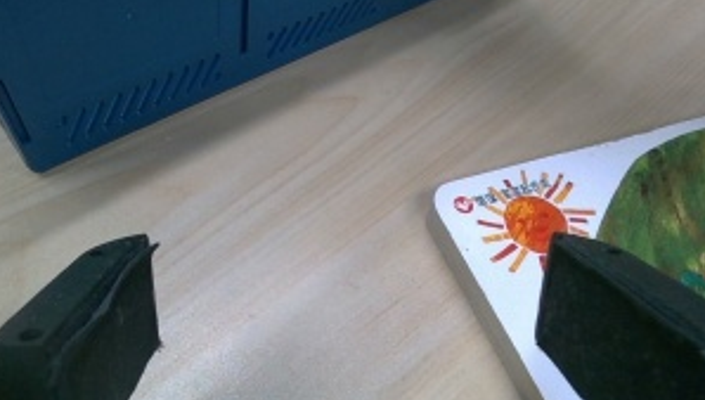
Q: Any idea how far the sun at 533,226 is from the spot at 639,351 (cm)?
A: Straight line: 10.9 centimetres.
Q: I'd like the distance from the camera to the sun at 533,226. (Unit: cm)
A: Maybe 18.2 centimetres.
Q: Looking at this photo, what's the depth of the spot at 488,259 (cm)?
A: About 17.1 centimetres.
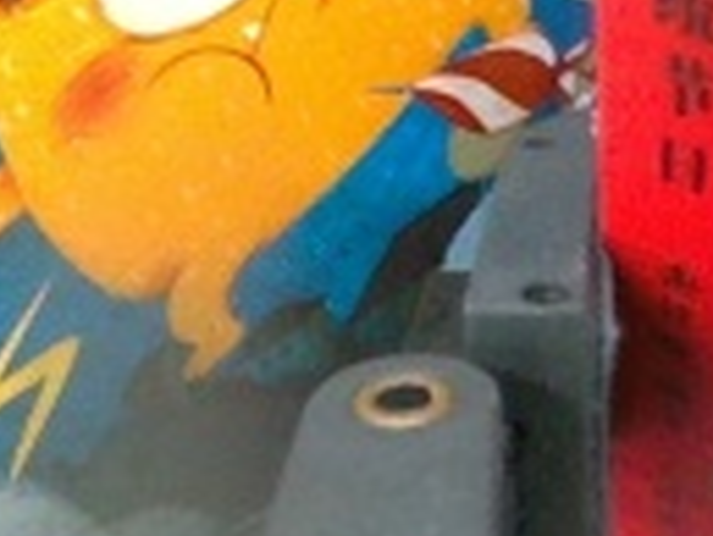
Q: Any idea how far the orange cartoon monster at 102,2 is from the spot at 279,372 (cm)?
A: Straight line: 7.0 centimetres.
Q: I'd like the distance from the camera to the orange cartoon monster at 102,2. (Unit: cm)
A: Maybe 15.3 centimetres.
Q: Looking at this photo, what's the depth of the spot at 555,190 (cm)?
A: About 8.9 centimetres.
